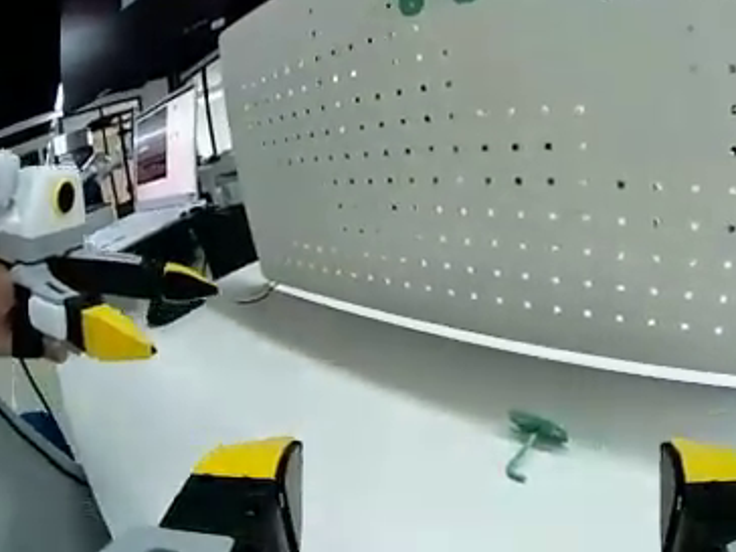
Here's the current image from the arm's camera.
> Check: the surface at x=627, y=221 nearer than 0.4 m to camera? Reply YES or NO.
YES.
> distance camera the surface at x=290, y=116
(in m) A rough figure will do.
Approx. 0.45 m.
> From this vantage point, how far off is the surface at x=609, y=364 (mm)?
Approx. 300 mm.
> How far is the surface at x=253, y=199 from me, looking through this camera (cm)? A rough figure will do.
Approx. 57 cm.
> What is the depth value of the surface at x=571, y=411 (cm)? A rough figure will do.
Approx. 27 cm.
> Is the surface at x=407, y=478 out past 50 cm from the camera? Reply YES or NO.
NO.
